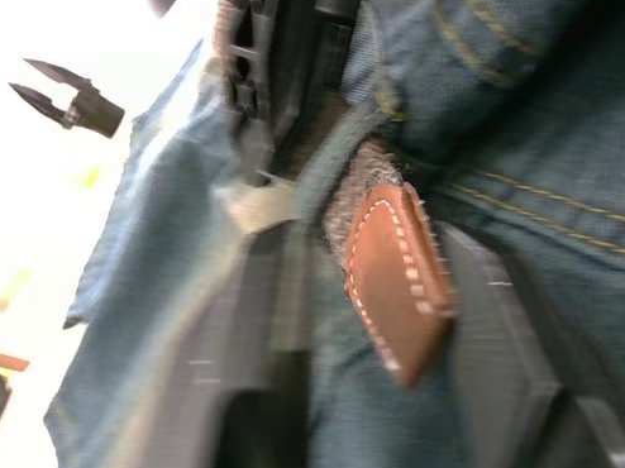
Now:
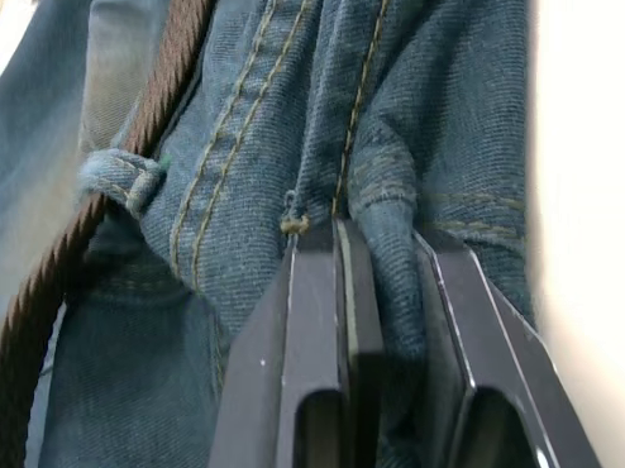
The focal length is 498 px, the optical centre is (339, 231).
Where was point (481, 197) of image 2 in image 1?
moved
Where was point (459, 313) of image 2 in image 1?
moved
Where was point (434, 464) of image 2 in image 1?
on the gripper
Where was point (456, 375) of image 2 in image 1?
on the gripper
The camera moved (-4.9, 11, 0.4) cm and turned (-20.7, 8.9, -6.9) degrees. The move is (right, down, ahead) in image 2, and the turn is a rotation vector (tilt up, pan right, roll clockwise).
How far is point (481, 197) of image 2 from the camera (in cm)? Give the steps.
Same point in image 1: it moved, so can't triangulate
Depth by eye ≈ 9.4 cm
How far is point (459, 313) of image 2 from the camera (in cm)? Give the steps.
Same point in image 1: it moved, so can't triangulate
Depth by eye ≈ 6.5 cm
